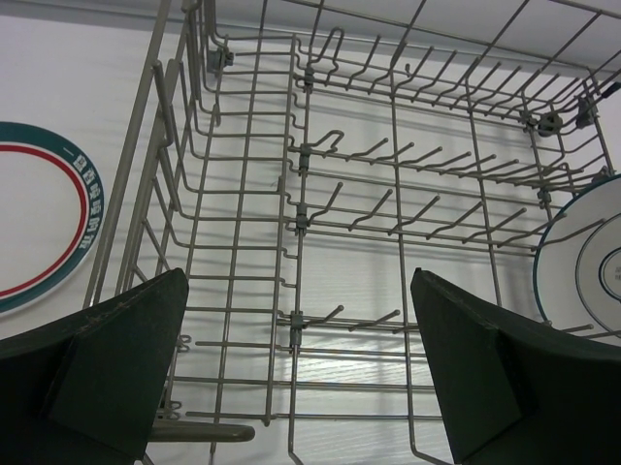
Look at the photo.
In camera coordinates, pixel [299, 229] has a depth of 38.9 cm.
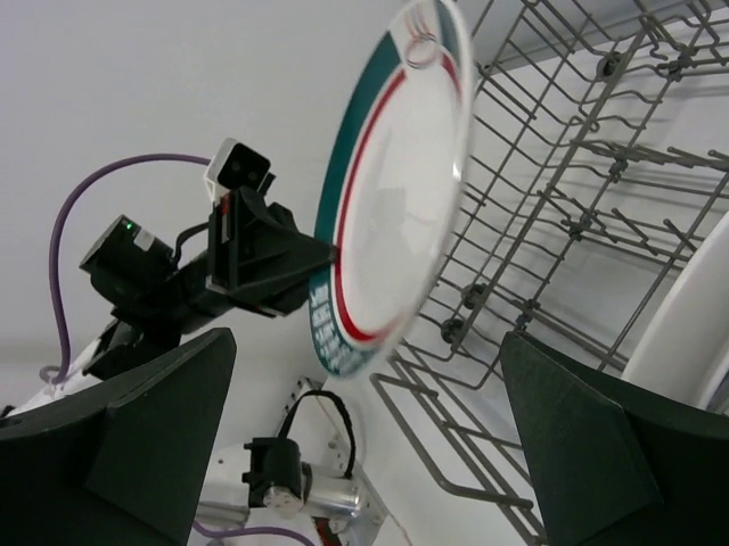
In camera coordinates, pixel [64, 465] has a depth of 6.8 cm.
